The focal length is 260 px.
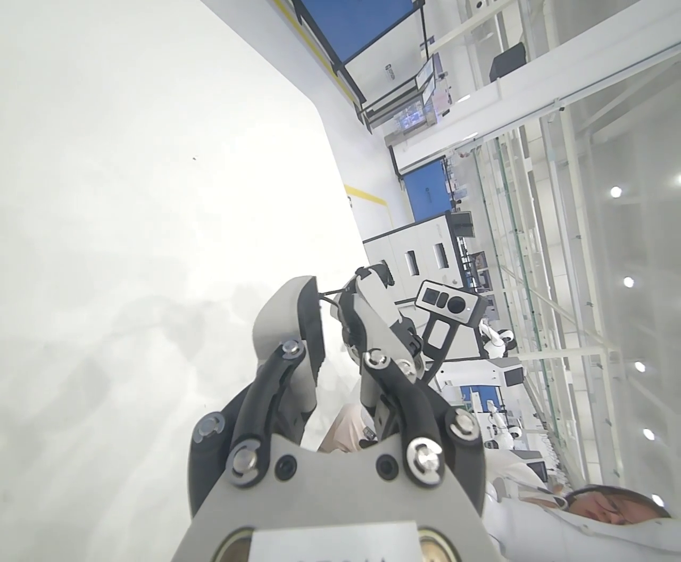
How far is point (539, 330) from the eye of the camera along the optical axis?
4008 millimetres

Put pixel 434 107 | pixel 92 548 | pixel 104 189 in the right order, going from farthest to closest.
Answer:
1. pixel 434 107
2. pixel 104 189
3. pixel 92 548

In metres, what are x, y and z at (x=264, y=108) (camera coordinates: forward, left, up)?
(0.376, 0.110, 0.296)

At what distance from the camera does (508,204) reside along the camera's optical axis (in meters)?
3.80

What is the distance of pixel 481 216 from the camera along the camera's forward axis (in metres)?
4.07

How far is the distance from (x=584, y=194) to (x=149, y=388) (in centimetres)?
440.5

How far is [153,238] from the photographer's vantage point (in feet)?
0.65

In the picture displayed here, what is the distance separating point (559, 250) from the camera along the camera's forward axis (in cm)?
343.9

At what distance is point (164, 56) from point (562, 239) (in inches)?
175.28

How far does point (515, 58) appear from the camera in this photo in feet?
7.43

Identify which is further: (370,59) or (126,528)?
(370,59)

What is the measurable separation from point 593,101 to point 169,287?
13.986ft

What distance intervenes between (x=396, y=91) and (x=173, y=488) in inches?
148.72

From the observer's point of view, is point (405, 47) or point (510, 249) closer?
point (405, 47)

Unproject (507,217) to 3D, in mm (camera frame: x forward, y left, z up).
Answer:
(3900, -2822, 1286)

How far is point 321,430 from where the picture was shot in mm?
323

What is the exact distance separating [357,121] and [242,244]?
128.02 inches

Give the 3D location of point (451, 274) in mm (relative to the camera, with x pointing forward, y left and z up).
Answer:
(1065, -516, 94)

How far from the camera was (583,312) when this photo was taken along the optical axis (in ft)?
10.70

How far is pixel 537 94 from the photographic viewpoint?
92.50 inches

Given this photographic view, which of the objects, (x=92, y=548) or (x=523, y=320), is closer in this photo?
(x=92, y=548)

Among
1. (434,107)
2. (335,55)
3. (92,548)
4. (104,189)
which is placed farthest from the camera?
(434,107)

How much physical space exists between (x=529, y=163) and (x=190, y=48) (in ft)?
14.98
